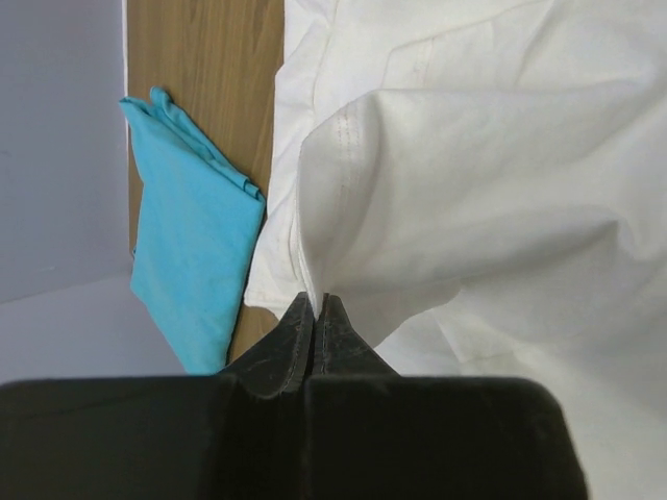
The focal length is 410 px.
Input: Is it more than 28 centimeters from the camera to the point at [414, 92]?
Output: no
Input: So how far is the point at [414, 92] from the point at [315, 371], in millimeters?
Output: I'd say 126 millimeters.
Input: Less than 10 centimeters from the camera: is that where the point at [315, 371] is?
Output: yes
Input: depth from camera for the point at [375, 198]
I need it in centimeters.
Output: 16.0 centimeters, roughly.
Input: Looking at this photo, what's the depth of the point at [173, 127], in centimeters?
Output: Looks like 36.6 centimeters.
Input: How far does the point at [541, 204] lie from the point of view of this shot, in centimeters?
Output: It's 15.4 centimeters away.
